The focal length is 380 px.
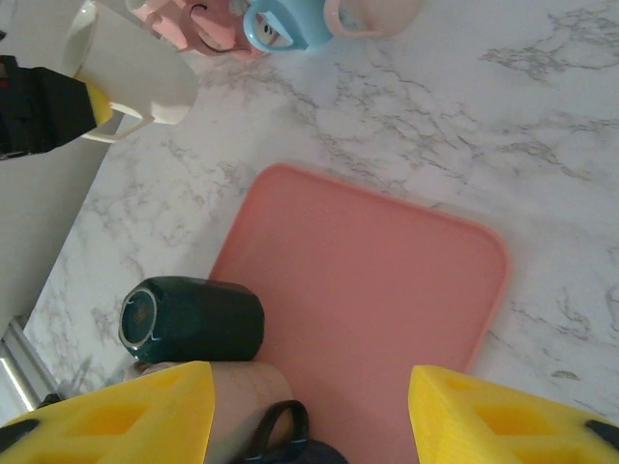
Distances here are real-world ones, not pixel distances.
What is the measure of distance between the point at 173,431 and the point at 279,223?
33.0cm

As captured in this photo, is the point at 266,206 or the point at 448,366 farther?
the point at 266,206

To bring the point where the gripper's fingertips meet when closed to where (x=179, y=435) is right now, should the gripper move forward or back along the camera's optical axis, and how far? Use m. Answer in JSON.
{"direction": "back", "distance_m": 0.021}

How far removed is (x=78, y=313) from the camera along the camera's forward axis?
554mm

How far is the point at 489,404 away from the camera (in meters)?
0.070

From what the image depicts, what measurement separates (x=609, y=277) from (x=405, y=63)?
25.4 centimetres

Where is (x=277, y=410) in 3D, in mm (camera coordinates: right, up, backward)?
(-25, -135, -293)

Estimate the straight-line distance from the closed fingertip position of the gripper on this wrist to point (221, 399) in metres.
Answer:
0.201

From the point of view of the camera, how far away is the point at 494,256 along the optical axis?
27.7cm

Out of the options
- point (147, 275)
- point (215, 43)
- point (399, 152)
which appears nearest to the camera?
point (399, 152)

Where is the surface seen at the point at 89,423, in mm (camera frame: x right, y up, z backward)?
(-39, -34, -67)

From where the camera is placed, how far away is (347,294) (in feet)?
1.095

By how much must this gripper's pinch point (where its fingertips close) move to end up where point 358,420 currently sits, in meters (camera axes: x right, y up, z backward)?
(0.038, -0.110, -0.206)

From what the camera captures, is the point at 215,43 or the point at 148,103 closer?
the point at 148,103

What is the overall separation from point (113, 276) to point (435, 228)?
44.3cm

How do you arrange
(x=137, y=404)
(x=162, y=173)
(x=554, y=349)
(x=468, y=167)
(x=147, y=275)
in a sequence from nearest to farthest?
1. (x=137, y=404)
2. (x=554, y=349)
3. (x=468, y=167)
4. (x=147, y=275)
5. (x=162, y=173)

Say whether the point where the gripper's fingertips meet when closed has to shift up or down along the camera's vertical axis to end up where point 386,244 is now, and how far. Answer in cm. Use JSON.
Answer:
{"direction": "up", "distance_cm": 2.8}

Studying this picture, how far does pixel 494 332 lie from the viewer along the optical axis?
0.269 meters

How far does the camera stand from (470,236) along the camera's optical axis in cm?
29.0

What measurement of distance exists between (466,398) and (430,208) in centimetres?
26.2

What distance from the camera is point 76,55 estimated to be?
0.347 meters

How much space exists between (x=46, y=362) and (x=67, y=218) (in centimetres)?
24.2

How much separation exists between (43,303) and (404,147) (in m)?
0.617

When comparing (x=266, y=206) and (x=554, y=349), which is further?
(x=266, y=206)

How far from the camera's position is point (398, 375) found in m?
0.292

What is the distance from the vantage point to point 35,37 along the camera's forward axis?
0.559 metres

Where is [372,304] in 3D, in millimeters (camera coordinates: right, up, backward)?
(53, -58, -319)
